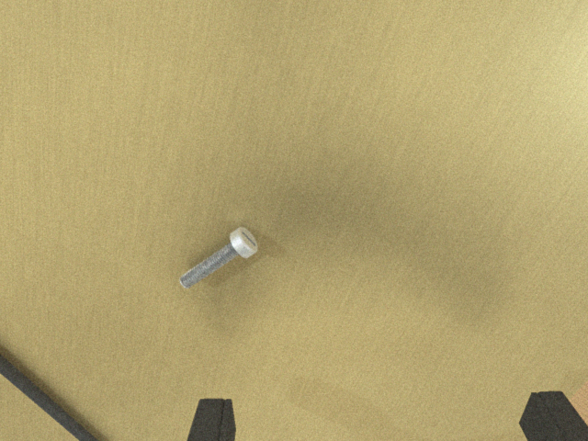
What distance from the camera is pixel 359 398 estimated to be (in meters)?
0.15

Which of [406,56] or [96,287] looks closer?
[406,56]

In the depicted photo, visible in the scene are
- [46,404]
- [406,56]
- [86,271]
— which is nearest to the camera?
[406,56]

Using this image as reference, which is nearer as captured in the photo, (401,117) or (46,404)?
(401,117)

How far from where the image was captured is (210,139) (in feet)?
0.32

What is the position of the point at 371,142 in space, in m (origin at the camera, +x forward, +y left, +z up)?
(0.099, -0.018, 0.018)

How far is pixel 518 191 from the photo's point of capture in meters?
0.11

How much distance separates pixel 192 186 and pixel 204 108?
2.0cm

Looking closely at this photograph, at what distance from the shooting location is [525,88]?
0.09m

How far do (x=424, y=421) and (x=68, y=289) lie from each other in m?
0.13

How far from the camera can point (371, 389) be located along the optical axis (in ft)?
0.47

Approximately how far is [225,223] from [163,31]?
0.152 feet

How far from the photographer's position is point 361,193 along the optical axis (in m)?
0.11

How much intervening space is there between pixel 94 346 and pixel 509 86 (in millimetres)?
133

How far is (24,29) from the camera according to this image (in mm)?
85

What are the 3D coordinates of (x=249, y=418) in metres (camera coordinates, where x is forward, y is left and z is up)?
(0.149, 0.016, -0.070)

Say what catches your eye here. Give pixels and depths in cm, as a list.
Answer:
- bolt (221,256): 10.8 cm

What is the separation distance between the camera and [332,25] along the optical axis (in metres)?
0.09
